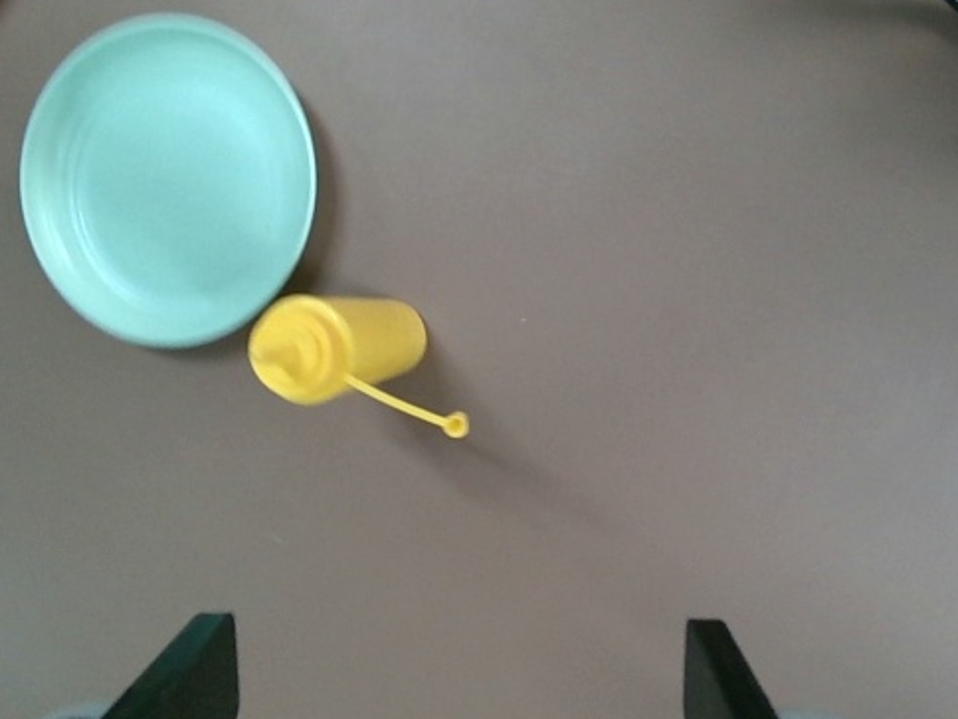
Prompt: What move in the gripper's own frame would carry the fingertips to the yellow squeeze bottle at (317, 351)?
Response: 2.9in left, 1.6in up, 6.9in forward

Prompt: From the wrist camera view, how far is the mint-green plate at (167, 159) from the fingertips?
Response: roughly 17.1in

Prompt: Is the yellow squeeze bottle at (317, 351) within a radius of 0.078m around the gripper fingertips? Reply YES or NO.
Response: NO

